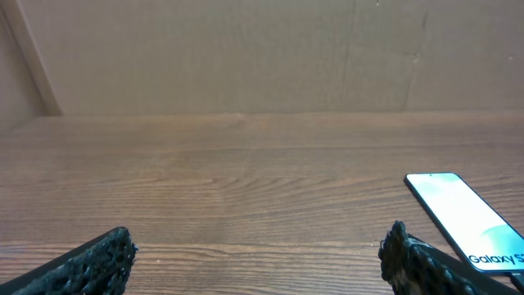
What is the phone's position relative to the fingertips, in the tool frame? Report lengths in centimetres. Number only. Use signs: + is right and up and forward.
23.8, -14.1, 13.7

